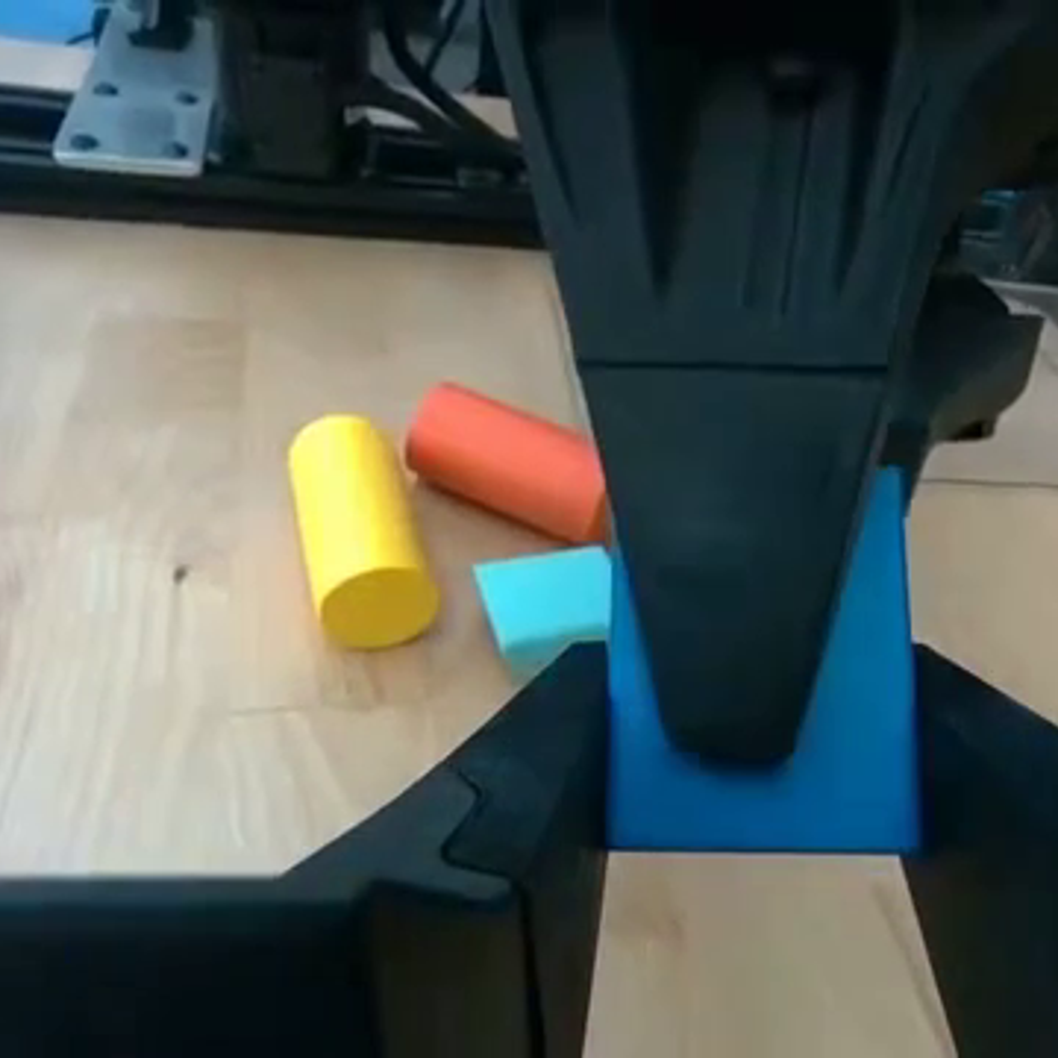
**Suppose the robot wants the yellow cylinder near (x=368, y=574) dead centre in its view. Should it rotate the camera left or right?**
left

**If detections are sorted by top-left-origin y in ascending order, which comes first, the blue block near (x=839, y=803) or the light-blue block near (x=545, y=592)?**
the light-blue block

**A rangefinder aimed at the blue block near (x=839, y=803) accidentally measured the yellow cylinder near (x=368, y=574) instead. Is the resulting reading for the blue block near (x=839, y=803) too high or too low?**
too high

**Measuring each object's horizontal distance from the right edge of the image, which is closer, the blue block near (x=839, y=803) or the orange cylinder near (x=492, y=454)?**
the blue block

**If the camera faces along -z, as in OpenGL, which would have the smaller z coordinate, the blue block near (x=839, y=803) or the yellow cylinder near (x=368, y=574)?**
the yellow cylinder

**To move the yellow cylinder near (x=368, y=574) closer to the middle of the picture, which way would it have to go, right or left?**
right

